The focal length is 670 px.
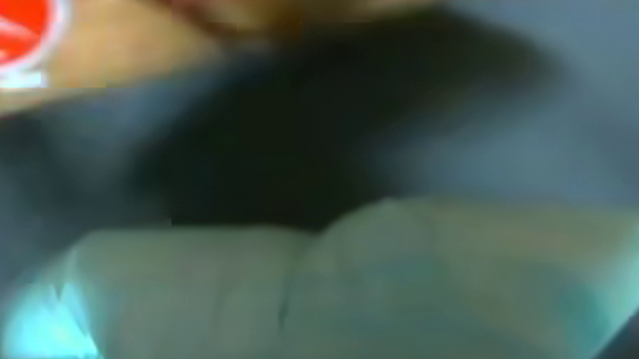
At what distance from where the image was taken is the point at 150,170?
0.12 meters

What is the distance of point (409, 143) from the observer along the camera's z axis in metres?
0.12

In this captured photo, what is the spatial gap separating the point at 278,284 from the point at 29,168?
0.06 metres

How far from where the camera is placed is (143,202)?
121 millimetres

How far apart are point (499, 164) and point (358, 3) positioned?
5.3 cm

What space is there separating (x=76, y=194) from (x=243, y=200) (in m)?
0.03

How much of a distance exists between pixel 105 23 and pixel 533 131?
77mm

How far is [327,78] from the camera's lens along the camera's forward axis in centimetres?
11.3

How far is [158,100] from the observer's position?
112 mm

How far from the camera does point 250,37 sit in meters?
0.08

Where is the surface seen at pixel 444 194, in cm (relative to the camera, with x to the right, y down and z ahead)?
(2.3, 0.3, 12.4)

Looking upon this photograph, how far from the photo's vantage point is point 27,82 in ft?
0.27

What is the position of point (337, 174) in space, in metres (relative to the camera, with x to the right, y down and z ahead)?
(0.003, -0.001, 0.122)

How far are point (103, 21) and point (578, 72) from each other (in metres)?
0.08

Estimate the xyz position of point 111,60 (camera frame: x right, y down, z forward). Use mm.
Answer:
(-26, -15, 82)

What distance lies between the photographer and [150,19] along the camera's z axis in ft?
0.25

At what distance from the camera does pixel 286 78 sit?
11.3cm

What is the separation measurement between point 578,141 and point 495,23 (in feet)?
0.09
